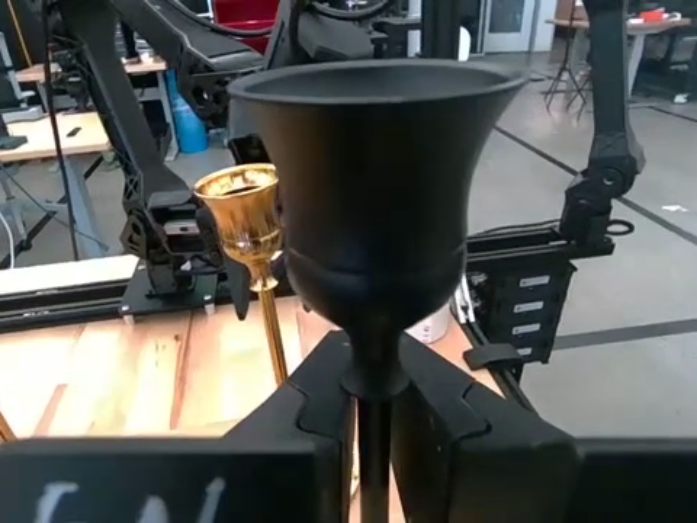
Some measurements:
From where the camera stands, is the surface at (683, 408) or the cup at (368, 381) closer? the cup at (368, 381)
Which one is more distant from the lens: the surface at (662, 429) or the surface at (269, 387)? the surface at (662, 429)
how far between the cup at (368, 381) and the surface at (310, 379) about 1.0 cm
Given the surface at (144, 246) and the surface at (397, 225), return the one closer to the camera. the surface at (397, 225)
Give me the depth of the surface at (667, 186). about 306.4 cm
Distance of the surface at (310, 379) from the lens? about 7.6 cm
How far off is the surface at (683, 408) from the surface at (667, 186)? about 206.4 cm
